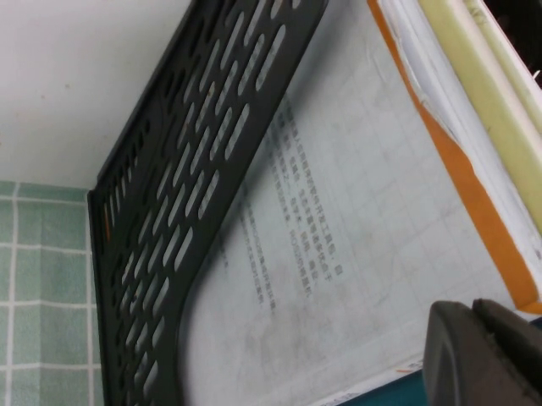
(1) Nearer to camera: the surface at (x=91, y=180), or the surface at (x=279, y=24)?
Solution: the surface at (x=279, y=24)
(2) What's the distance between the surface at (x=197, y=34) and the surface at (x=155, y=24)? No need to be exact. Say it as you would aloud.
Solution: three centimetres
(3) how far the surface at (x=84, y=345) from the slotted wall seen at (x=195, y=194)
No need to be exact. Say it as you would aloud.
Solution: sixteen centimetres
